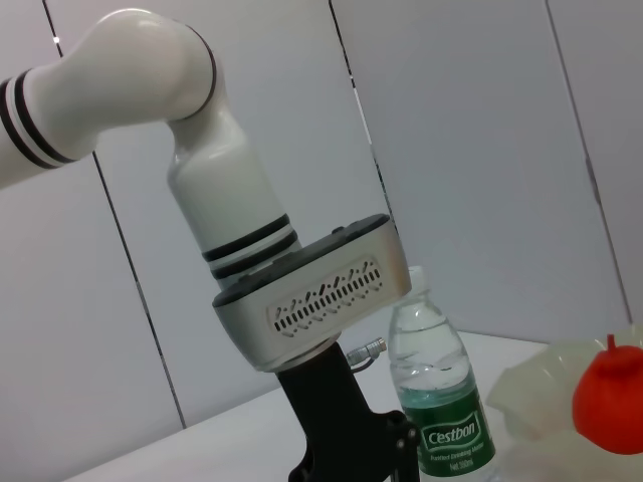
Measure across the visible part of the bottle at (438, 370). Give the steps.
Physical size ≈ 5.8 cm
Opposite edges: (394, 384), (469, 361)
Size in the image = √((469 − 394)² + (384 − 361)²) = 78 px
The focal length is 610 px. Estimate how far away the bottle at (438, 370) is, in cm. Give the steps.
Depth = focal length × physical size ÷ size in the image = 610 × 5.8 ÷ 78 = 45.4 cm
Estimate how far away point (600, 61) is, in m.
0.57
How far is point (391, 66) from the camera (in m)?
0.86
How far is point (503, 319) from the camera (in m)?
0.82
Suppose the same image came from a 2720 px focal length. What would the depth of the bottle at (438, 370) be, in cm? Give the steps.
Depth = focal length × physical size ÷ size in the image = 2720 × 5.8 ÷ 78 = 202.3 cm
